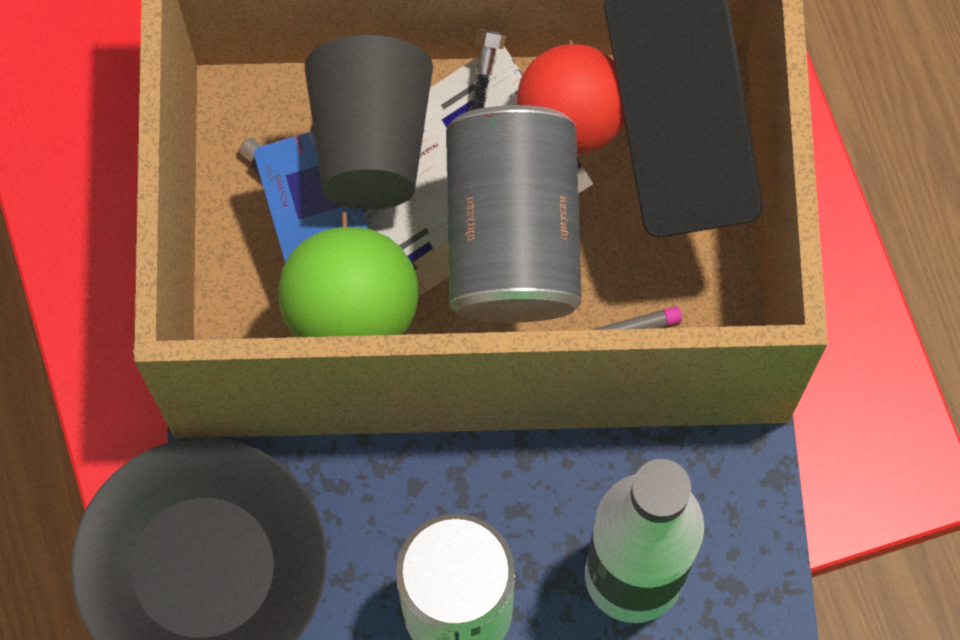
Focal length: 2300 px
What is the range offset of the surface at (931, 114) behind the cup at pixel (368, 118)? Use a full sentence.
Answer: The front-to-back separation from the cup at pixel (368, 118) back to the surface at (931, 114) is 0.85 m.
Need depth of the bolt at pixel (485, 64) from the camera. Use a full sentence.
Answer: The bolt at pixel (485, 64) lies at roughly 1.39 m from the camera.
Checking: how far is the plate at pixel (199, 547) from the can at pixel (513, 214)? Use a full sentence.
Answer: The distance of the plate at pixel (199, 547) from the can at pixel (513, 214) is about 0.30 m.
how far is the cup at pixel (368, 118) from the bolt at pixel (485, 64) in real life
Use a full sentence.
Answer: The 3D distance between the bolt at pixel (485, 64) and the cup at pixel (368, 118) comes to 0.11 m.
